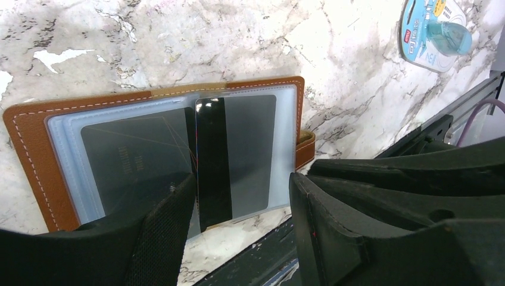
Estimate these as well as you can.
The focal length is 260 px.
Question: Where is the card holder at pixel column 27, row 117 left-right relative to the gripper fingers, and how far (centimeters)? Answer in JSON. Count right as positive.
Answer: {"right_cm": -8.5}

